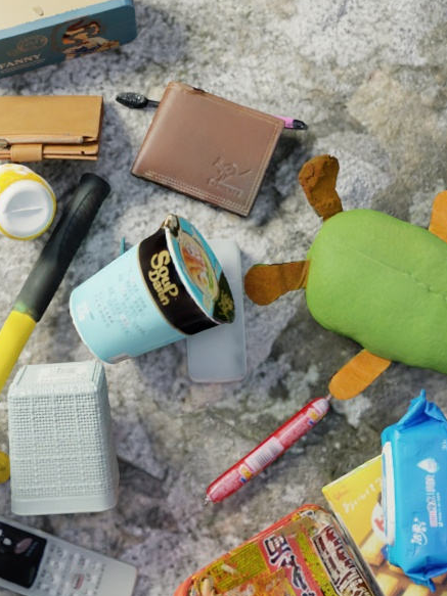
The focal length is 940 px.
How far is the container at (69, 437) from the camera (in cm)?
81.5
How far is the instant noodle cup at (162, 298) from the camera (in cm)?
83.8
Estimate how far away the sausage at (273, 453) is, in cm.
85.7
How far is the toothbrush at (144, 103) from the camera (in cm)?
92.2
